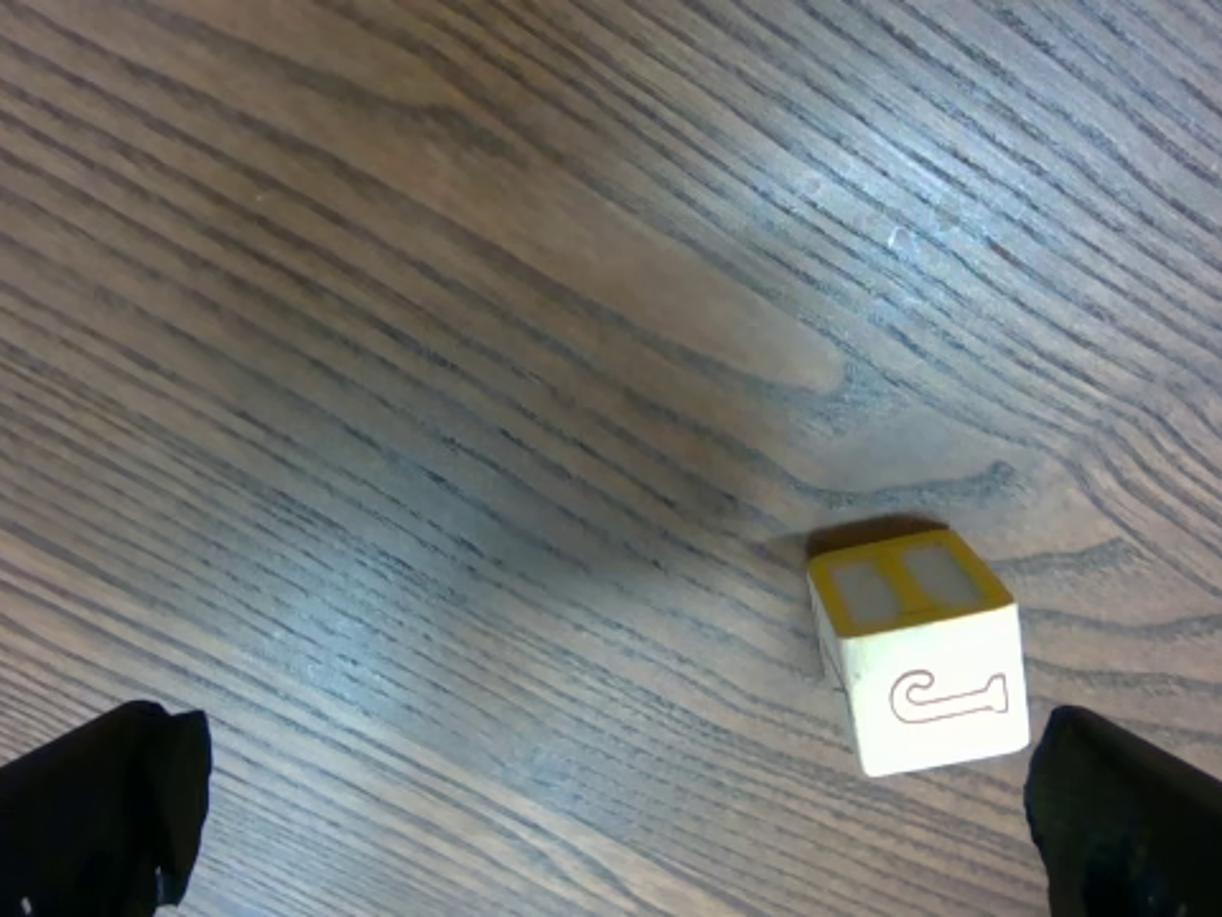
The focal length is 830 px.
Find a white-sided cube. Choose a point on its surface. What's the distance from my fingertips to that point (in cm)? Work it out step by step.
Where the fingertips would meet: at (577, 753), depth ≈ 9.5 cm
White-sided cube: at (915, 602), depth ≈ 14.4 cm
Ahead = object depth − fingertip depth = 14.4 − 9.5 = 4.9 cm
Right of the fingertips ≈ 5.8 cm
Down from the fingertips ≈ -0.9 cm
Distance = √(ahead² + right² + down²) = √(4.9² + 5.8² + (-0.9)²) = 7.6 cm
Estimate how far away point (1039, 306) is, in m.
0.148
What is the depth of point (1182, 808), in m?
0.069
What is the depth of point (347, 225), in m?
0.148
